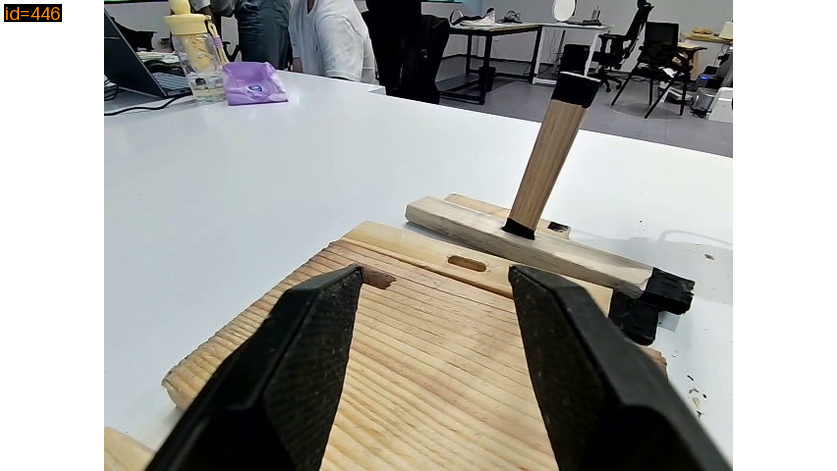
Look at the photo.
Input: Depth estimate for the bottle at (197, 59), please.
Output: Approximately 60.1 centimetres.
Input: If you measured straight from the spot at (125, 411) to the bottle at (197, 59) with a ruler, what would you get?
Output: My estimate is 71.5 centimetres.
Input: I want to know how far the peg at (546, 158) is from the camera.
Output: It's about 22.6 centimetres away.
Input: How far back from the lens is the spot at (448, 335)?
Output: It's about 17.8 centimetres away.
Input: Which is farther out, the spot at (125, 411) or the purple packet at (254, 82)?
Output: the purple packet at (254, 82)
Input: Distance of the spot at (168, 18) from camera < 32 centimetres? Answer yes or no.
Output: no
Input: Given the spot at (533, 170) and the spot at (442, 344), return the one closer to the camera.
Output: Going with the spot at (442, 344).
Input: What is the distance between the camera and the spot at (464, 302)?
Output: Roughly 19.9 centimetres.
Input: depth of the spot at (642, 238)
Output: I'd estimate 30.1 centimetres.
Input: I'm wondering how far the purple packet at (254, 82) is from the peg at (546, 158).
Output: Straight line: 67.7 centimetres.
